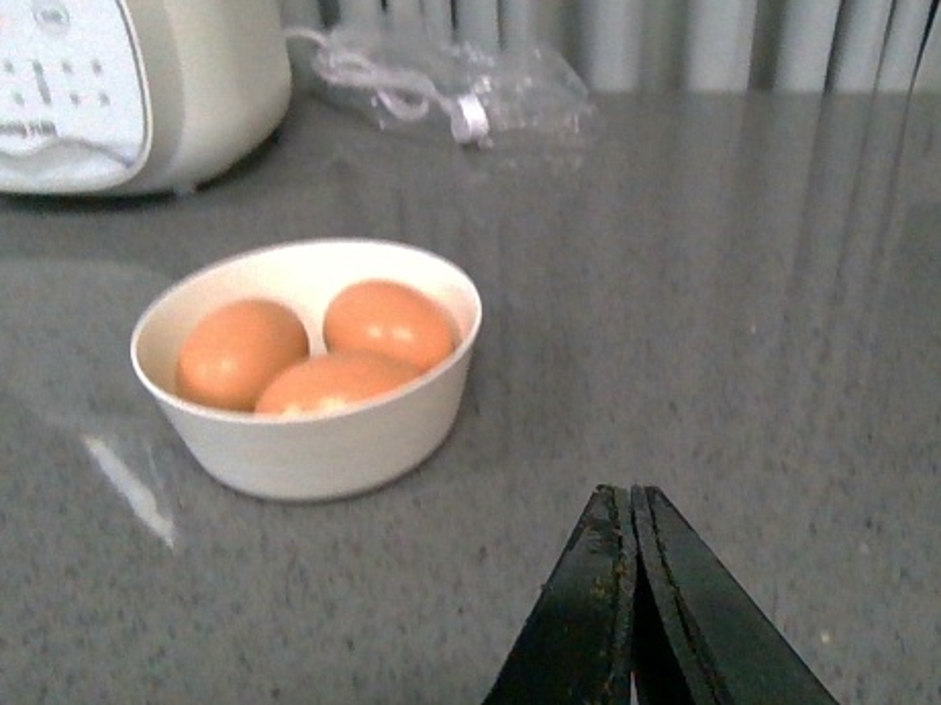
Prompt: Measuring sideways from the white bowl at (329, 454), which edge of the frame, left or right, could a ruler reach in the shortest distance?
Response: Left

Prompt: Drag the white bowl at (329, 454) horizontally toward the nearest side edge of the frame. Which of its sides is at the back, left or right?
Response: Right

